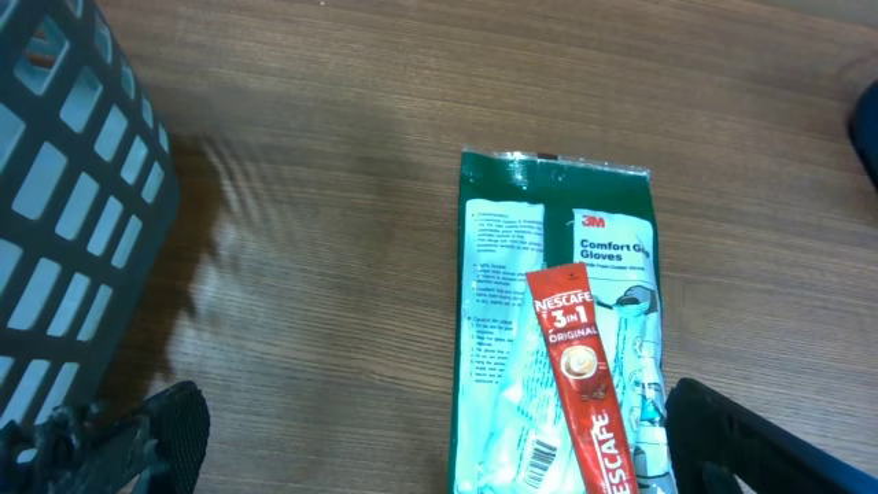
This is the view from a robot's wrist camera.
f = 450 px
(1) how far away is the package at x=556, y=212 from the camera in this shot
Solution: 29.2 centimeters.
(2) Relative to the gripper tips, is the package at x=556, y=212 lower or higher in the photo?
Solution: Higher.
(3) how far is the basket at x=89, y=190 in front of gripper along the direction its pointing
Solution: 10.2 centimeters.
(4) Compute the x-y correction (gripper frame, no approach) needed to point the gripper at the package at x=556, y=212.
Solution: Right by 7.6 centimeters, down by 3.5 centimeters.
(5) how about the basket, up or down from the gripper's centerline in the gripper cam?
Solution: Up.
